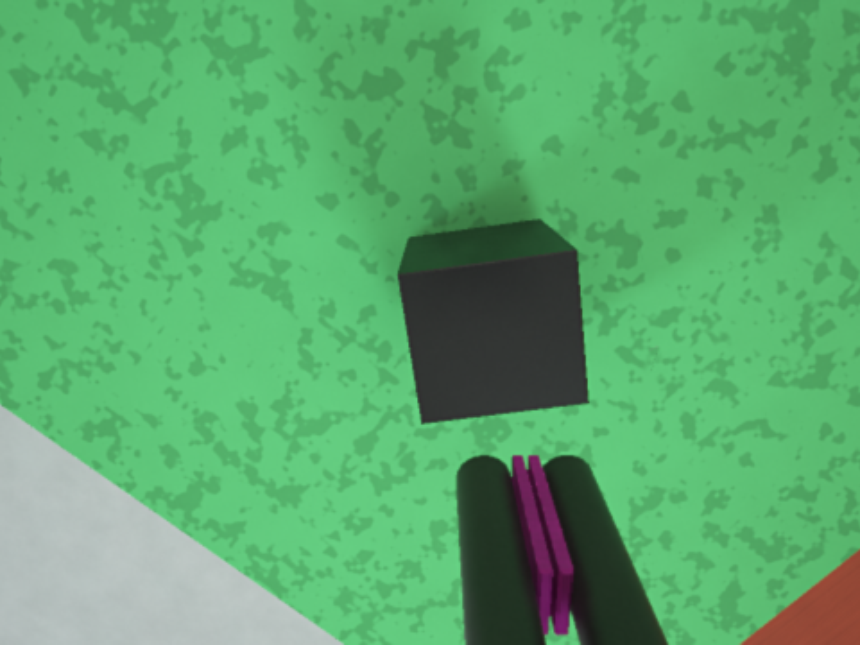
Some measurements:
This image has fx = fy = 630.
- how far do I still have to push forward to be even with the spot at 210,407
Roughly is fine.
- around 0.15 m
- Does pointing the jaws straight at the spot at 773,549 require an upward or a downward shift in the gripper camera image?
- down
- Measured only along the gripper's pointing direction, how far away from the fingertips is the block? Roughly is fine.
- around 0.08 m
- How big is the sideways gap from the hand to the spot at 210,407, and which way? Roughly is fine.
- left 0.11 m
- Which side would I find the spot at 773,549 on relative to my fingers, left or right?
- right
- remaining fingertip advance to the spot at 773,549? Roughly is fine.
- around 0.15 m
